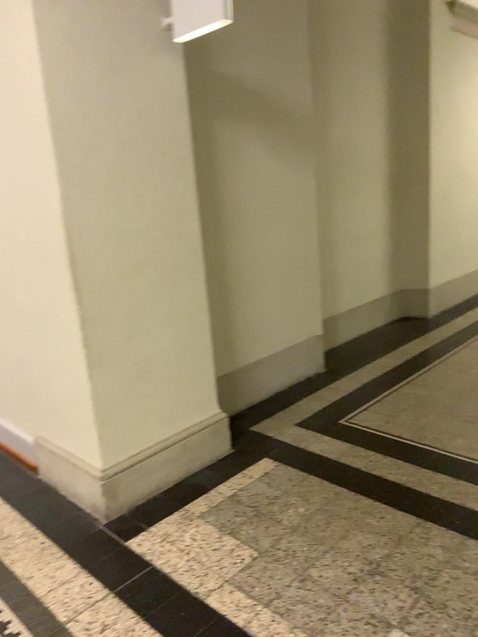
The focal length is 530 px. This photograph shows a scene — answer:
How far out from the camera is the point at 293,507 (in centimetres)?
250

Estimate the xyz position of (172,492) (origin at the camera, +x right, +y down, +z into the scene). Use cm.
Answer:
(-35, 89, 269)

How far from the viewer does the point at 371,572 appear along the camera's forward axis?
2039 mm

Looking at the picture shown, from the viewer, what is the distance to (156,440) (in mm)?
2725

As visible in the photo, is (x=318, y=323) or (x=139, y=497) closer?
(x=139, y=497)

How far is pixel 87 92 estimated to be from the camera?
2246mm

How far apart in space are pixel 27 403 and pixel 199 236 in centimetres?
135

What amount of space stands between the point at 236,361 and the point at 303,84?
2008 millimetres

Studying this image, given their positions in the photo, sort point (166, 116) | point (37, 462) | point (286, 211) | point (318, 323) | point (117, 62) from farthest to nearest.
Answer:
point (318, 323) → point (286, 211) → point (37, 462) → point (166, 116) → point (117, 62)

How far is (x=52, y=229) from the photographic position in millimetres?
2285

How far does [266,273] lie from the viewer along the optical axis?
12.1ft

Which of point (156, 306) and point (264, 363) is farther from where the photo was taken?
point (264, 363)

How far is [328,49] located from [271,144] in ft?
4.44

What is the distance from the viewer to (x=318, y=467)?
2811 millimetres

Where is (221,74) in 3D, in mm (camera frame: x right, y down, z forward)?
(-111, -1460, 3197)

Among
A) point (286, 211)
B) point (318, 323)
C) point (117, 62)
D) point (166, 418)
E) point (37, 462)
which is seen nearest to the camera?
point (117, 62)

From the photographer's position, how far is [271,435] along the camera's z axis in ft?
10.6

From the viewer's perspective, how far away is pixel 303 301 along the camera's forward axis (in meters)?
4.01

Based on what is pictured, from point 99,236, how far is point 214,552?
57.2 inches

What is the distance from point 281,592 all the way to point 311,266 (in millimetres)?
2482

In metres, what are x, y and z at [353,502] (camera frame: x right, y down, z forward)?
(0.54, 0.88, 2.50)

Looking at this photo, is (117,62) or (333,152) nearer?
(117,62)

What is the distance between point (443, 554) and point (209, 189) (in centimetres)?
230
